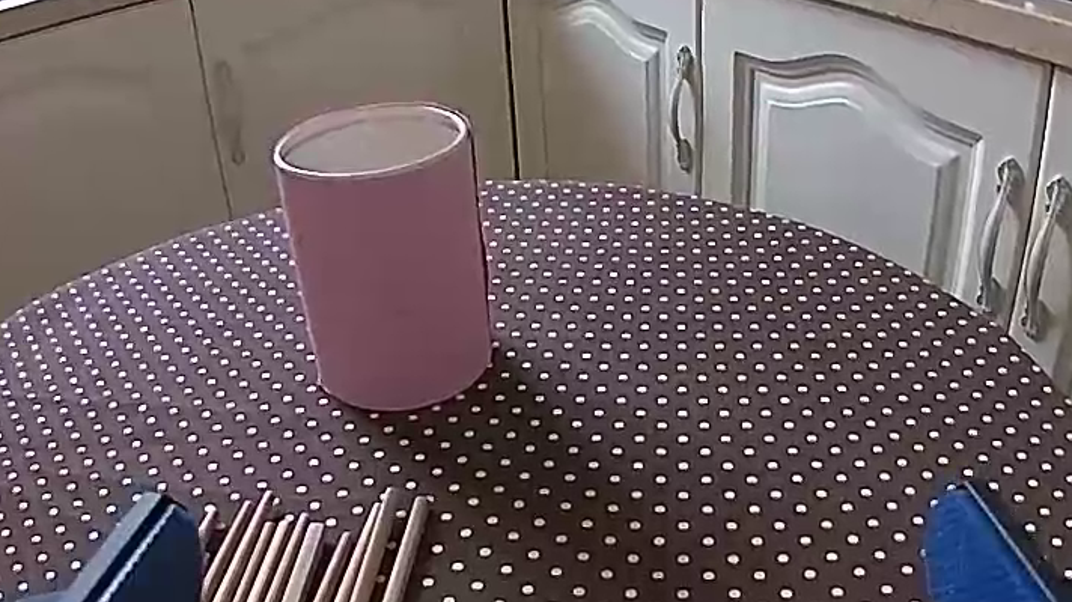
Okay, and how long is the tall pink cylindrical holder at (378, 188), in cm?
~13.7 cm

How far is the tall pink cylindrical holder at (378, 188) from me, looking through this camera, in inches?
~13.8 in

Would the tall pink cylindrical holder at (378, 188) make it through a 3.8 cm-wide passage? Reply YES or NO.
NO

